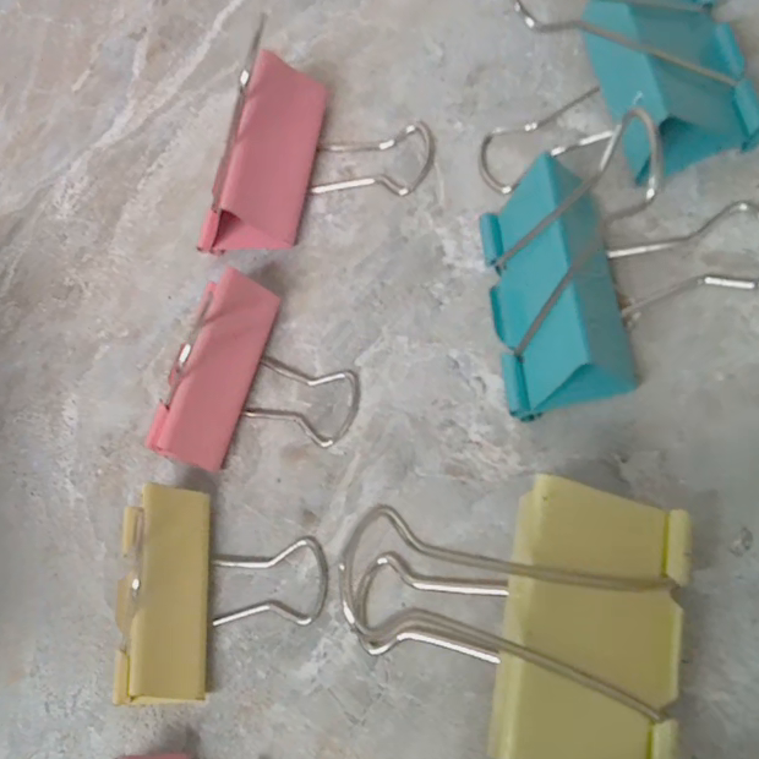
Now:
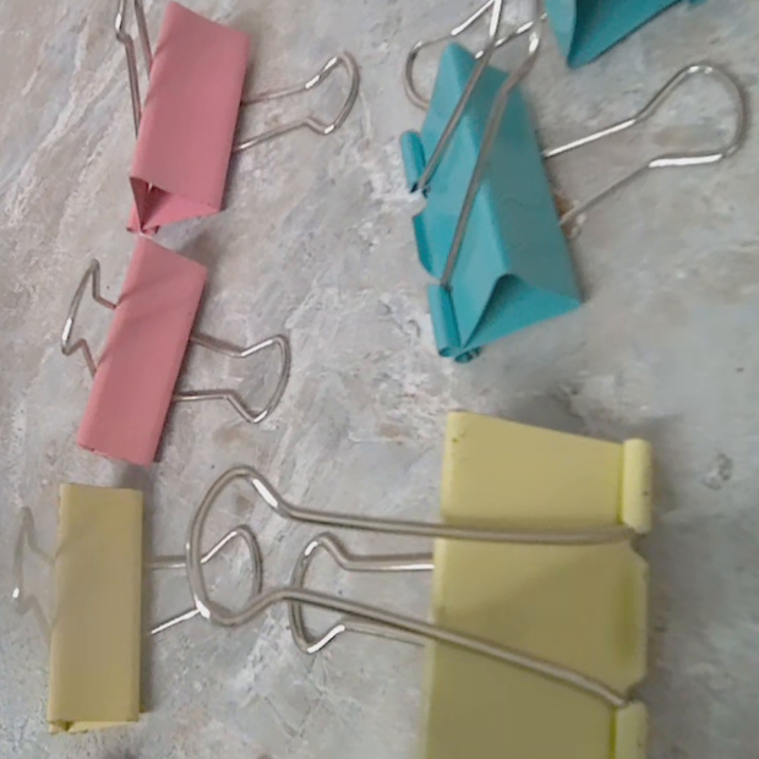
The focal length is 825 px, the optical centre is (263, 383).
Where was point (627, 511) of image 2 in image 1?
[670, 567]
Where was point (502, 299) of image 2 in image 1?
[575, 380]
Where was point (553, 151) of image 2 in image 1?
[616, 253]
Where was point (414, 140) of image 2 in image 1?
[494, 222]
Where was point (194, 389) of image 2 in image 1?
[261, 407]
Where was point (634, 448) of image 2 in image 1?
[678, 517]
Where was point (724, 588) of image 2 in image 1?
[740, 635]
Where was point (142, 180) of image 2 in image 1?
[229, 212]
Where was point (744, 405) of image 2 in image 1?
out of view
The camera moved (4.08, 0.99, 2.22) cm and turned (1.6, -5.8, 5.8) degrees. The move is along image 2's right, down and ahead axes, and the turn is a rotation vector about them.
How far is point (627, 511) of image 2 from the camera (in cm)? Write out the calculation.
Match in image 1: (670, 567)
Lens distortion: small, but non-square pixels can throw off triangulation
Depth ≈ 12.6 cm
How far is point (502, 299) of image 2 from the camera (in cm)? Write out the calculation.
Match in image 1: (575, 380)
Lens distortion: small
Corrected for the turn = (575, 380) rotated by (-1.6, 5.8, -5.8) degrees = (674, 366)
Disparity in x = 674 − 502 = 172 px
Pixels from centre = 674 − 263 = 411 px
Depth = (focal length × move right − pixels from centre × move ahead) / disparity = (825 × 4.08 − 411 × 2.22) / 172 = (3366 − 912.42) / 172 = 2453.58 / 172 = 14.3 cm
